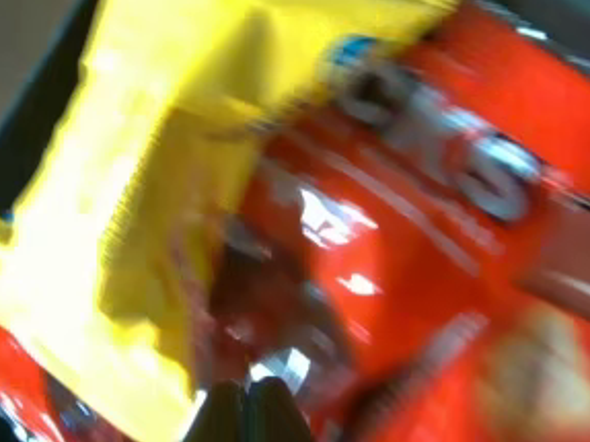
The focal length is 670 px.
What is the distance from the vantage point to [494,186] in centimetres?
14.6

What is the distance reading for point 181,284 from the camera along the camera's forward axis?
0.138 meters

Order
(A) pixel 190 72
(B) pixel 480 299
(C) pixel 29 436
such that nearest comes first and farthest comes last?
(A) pixel 190 72, (B) pixel 480 299, (C) pixel 29 436

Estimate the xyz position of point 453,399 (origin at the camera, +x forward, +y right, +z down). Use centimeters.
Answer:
(12.5, 2.8, 3.2)

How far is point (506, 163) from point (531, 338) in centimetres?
4.4

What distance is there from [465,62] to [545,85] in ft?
0.057

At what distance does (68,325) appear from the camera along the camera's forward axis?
0.429 feet

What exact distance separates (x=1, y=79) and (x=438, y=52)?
0.650 feet

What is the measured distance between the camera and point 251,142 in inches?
5.65

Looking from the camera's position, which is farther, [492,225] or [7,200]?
[7,200]

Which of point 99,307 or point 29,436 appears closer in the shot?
point 99,307

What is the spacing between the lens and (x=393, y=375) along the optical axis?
143 mm

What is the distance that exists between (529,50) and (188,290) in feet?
0.293

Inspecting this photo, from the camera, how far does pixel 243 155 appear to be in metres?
0.143

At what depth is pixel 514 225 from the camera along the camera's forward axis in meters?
0.142

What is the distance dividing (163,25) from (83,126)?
2.5 centimetres

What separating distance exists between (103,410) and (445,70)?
104mm

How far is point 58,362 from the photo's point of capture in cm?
13.6

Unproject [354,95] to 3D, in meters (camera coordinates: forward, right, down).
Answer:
(0.153, 0.013, -0.029)

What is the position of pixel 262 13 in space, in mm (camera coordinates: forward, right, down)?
(114, -6, -36)

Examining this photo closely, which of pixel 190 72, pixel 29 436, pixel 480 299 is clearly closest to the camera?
pixel 190 72

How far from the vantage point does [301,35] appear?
117mm

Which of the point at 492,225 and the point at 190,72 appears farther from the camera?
the point at 492,225
